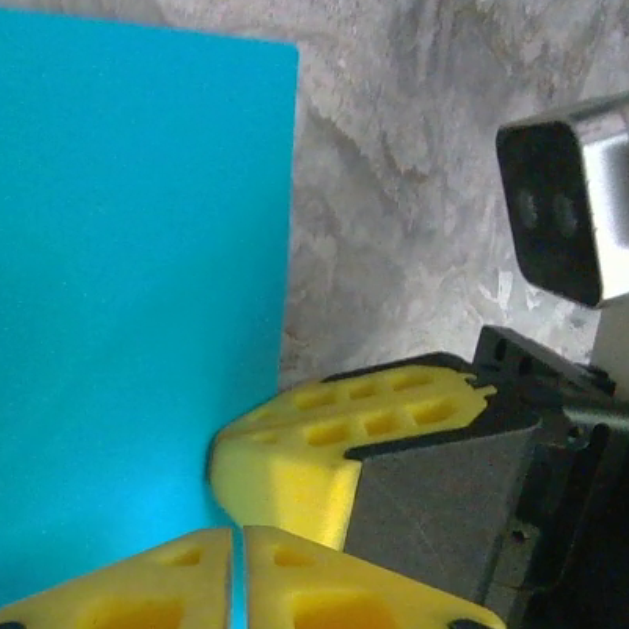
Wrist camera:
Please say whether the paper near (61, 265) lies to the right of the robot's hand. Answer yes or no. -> No.
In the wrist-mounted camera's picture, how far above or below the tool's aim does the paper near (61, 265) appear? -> 37 mm up.
